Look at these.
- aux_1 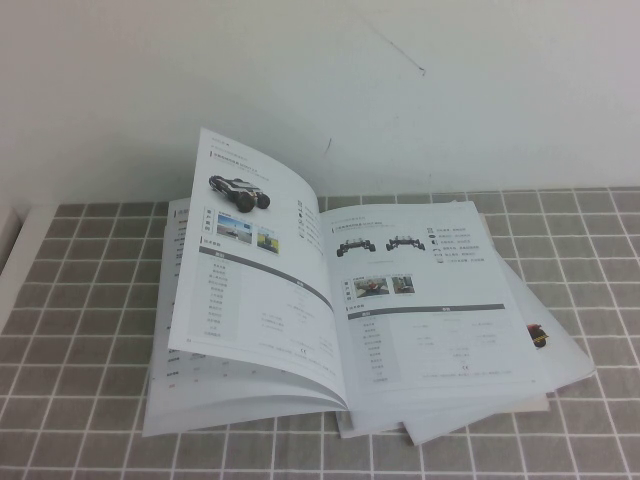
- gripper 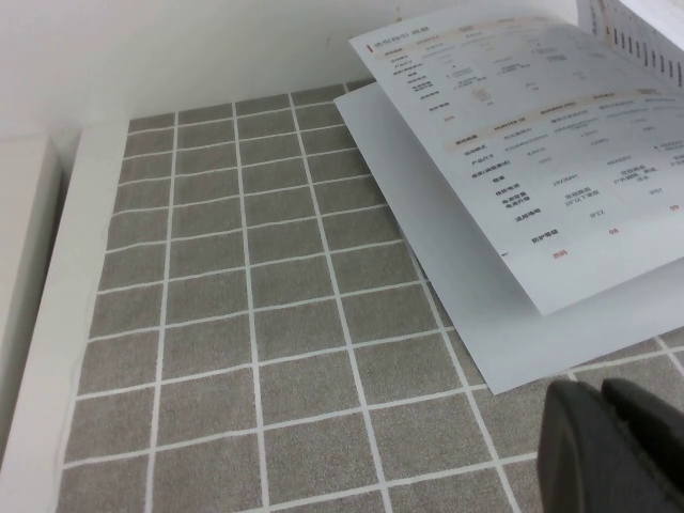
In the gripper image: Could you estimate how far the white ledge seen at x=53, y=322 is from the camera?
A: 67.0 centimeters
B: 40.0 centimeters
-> B
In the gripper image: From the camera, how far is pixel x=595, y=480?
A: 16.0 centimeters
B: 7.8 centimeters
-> B
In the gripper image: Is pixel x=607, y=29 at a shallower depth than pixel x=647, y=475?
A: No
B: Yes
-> A
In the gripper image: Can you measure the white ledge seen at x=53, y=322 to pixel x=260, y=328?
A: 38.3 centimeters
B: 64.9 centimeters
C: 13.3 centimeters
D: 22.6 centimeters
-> C
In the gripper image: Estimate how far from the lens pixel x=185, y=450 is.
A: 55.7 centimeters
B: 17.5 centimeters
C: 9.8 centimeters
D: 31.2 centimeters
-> D
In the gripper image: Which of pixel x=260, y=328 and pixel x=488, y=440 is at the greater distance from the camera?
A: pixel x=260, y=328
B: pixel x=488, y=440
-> A
